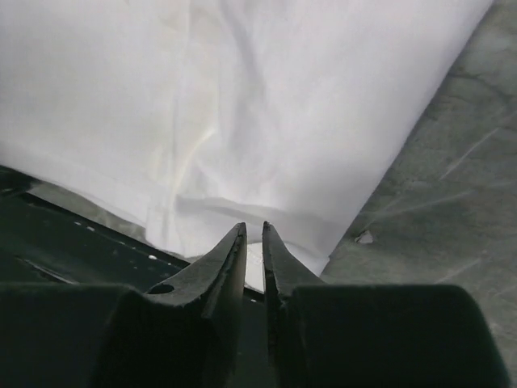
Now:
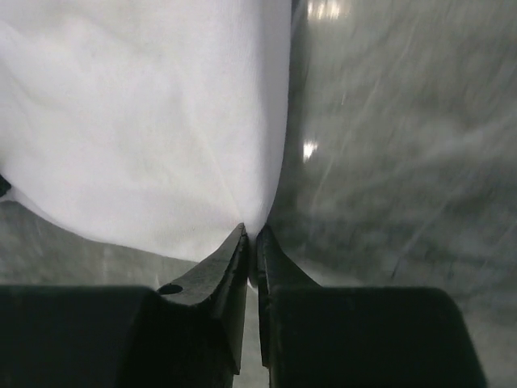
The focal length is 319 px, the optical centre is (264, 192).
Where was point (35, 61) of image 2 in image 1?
out of view
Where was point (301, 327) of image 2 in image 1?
on the gripper
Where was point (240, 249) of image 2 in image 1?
on the gripper
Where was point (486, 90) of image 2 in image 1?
out of view
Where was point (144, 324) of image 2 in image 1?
on the gripper
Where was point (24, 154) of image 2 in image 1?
out of view
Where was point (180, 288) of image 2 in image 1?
on the gripper
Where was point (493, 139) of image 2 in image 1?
out of view
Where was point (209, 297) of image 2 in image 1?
on the gripper
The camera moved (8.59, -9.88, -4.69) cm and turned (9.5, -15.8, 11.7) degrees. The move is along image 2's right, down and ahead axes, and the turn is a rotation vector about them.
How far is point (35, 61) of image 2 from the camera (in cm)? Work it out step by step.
Match in image 1: out of view, so can't triangulate
Depth by eye ≈ 16.4 cm
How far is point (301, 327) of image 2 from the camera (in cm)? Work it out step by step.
Match in image 1: it moves with the camera, so can't triangulate
Depth by eye ≈ 3.4 cm
